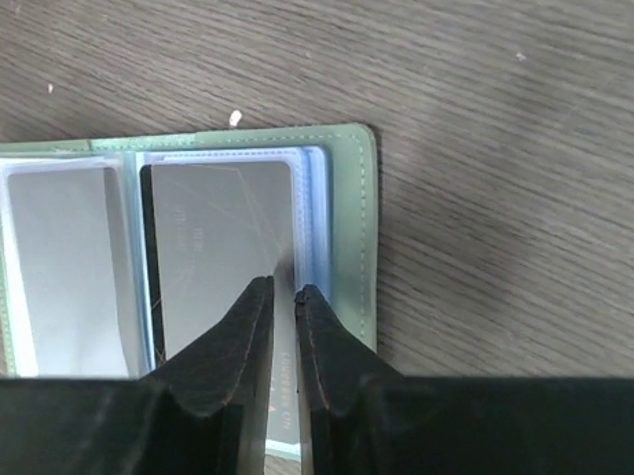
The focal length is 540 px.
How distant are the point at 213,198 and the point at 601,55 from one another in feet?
0.353

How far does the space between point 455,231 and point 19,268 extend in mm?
161

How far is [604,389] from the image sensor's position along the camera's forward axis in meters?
0.035

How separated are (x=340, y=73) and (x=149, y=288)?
0.094m

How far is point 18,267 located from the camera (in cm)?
20.1

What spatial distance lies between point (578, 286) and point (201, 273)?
107 millimetres

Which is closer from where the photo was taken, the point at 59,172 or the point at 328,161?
the point at 328,161

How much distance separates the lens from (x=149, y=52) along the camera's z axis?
172 mm

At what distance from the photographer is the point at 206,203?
0.164 metres

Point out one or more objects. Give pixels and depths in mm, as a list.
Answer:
- dark credit card (219, 250): 165 mm

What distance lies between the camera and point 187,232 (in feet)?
0.554

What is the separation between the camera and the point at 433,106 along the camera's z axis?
141 mm

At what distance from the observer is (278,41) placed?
6.07 inches

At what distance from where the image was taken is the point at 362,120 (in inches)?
5.85

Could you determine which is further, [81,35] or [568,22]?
[81,35]

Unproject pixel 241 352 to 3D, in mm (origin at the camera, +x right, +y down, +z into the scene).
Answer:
(-13, 20, 93)

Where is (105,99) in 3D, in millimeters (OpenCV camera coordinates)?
(-74, -48, 183)

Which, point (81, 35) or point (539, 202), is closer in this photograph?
point (539, 202)
